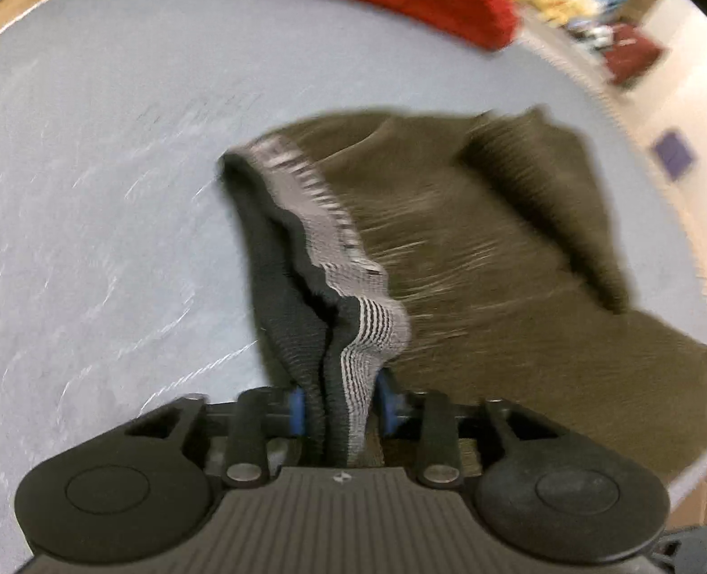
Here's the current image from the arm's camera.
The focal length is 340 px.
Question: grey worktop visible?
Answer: Yes

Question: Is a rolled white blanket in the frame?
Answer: No

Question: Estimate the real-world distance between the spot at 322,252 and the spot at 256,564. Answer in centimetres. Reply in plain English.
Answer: It's about 13.3 cm.

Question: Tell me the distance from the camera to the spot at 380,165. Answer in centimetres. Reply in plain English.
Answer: 25.2 cm, roughly.

